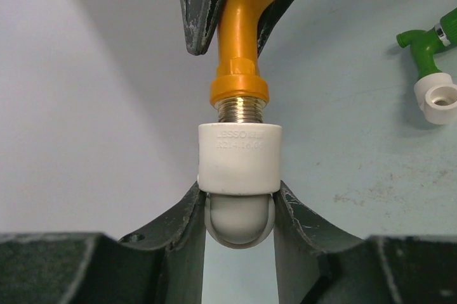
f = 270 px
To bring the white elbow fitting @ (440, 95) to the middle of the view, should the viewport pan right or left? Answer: right
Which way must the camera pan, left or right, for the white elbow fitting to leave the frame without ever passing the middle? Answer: left
